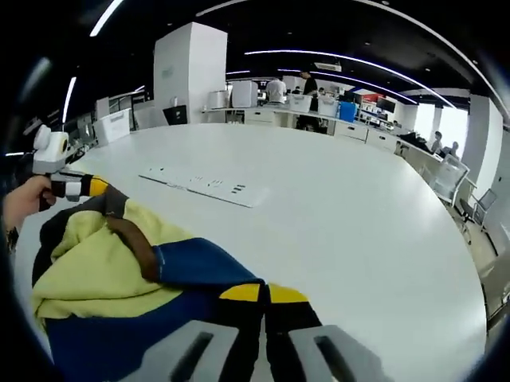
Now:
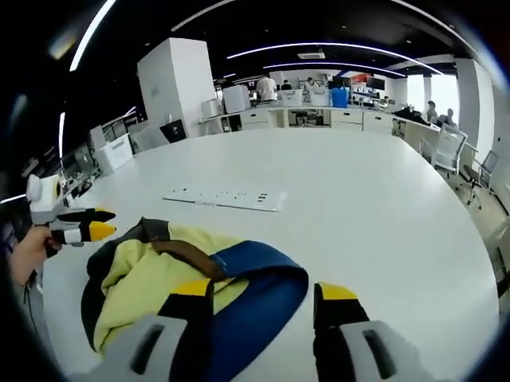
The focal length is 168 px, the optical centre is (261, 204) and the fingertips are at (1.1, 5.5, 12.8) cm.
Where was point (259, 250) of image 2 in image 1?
[206, 253]
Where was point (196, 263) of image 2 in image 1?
[137, 252]
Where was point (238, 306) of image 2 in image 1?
[166, 314]
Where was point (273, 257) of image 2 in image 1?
[218, 267]
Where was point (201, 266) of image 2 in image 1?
[140, 257]
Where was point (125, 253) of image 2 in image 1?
[76, 225]
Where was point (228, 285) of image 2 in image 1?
[161, 287]
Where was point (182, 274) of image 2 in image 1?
[122, 261]
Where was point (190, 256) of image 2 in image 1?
[134, 243]
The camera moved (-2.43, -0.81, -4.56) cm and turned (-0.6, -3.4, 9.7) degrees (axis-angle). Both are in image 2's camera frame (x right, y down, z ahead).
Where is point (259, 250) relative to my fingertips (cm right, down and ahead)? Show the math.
Same point in image 1: (206, 253)
Lens distortion: small
Corrected for the turn = (206, 253) rotated by (0.6, 3.4, -9.7) degrees = (226, 258)
Shift in x = 226 - 259 = -33 px
Pixels from centre = 226 - 261 = -35 px
Depth = (focal length · move right - pixels from centre · move ahead) / shift = (168 · (-2.43) - (-35) · (-4.56)) / (-33) = (-408.24 - 159.6) / (-33) = -567.84 / (-33) = 17.2 cm
Right of the camera = (x - centre x) · depth / focal length = (259 - 261) · 17.2 / 168 = -0.2 cm
Down from the camera = (y - centre y) · depth / focal length = (250 - 204) · 17.2 / 168 = 4.7 cm
From the fingertips = (right, down, depth) - fingertips = (-0.2, 4.7, 17.2) - (1.1, 5.5, 12.8) = (-1.3, -0.8, 4.4) cm
Between the fingers? no
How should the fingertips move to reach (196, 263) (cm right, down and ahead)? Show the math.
Same point in image 1: (137, 252)
Lens distortion: too large to triangulate
Estimated depth ≈ 18.5 cm
Right of the camera ≈ -8.0 cm
Down from the camera ≈ 7.1 cm
From the fingertips = (right, down, depth) - fingertips = (-8.0, 7.1, 18.5) - (1.1, 5.5, 12.8) = (-9.1, 1.6, 5.7) cm
Between the fingers? no
